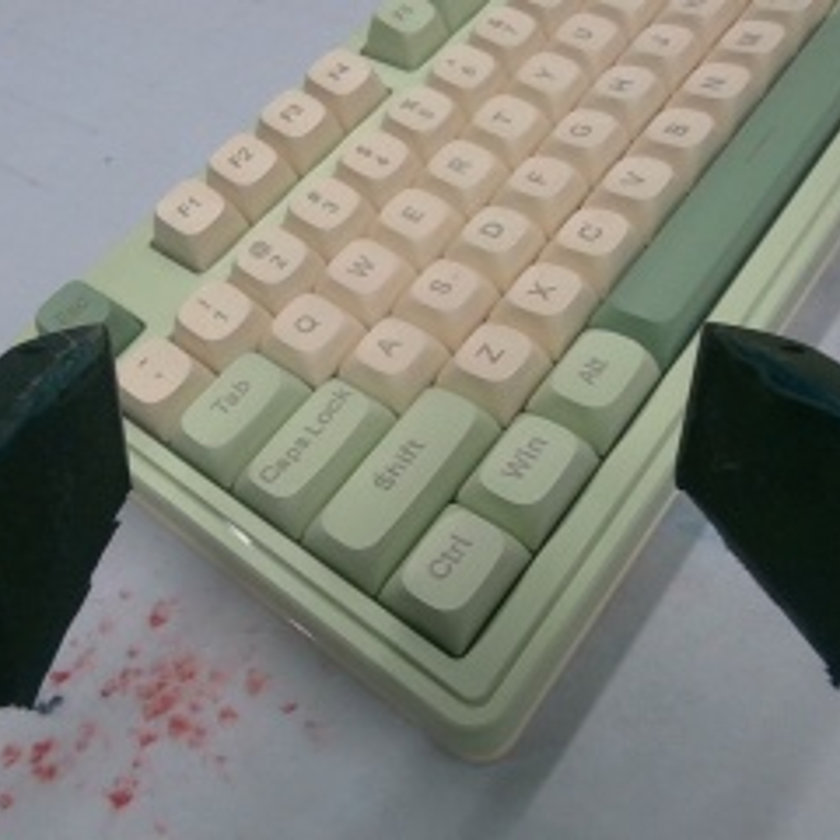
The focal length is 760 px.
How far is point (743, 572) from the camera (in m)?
0.15
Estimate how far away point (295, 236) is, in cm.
17.9
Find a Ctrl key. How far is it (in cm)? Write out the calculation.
Pixel: (453, 579)
Edges: (417, 629), (493, 525)
Span in pixels = √((493 - 417)² + (629 - 525)²) = 129 px
True span ≈ 2.2 cm
Distance = focal length · true span / span in pixels = 760 · 2.2 / 129 = 13.0 cm
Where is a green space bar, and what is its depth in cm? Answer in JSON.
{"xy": [666, 295], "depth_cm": 15.3}
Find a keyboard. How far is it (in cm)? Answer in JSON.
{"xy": [547, 180], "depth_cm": 17.4}
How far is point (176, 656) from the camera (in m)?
0.16
